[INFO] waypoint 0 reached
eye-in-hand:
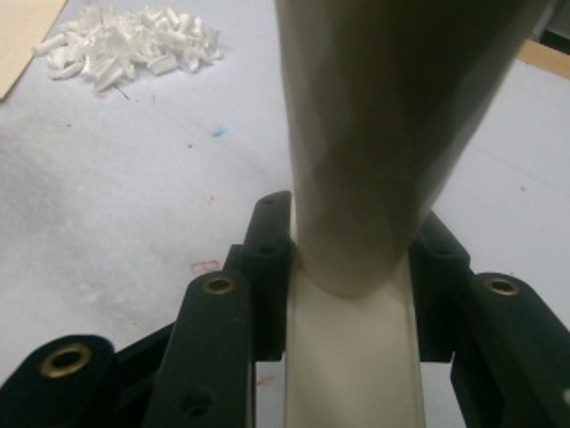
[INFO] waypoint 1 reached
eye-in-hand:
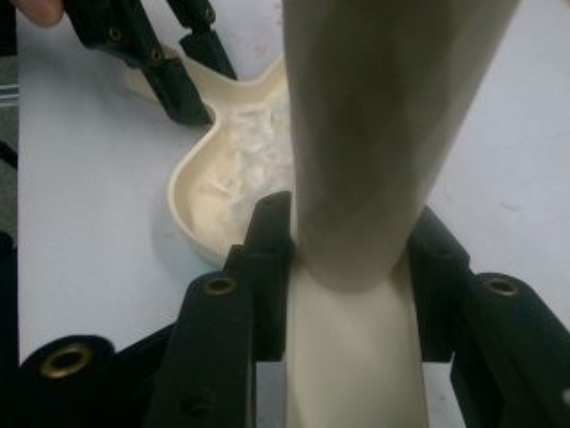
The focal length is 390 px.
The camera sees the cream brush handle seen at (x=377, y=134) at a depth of five centimetres.
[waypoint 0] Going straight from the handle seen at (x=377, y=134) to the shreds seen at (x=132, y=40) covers thirty centimetres.
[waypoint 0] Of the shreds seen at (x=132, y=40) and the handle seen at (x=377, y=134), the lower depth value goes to the handle.
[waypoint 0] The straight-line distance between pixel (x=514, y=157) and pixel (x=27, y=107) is thirty-four centimetres.
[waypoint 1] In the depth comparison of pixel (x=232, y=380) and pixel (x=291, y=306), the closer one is pixel (x=232, y=380).
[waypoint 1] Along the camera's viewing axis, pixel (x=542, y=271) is twenty centimetres out.
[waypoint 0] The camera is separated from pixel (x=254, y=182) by twenty-four centimetres.
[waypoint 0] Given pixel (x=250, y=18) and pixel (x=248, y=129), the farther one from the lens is pixel (x=250, y=18).
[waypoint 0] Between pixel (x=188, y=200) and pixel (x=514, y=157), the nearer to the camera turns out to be pixel (x=188, y=200).
